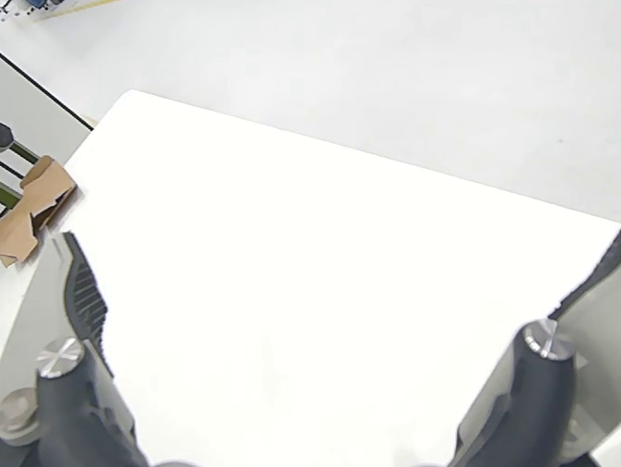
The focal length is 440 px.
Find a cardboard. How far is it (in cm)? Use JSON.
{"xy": [49, 185], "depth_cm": 68.9}
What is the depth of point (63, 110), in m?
1.622
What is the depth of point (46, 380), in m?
0.074
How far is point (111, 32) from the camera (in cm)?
352.9
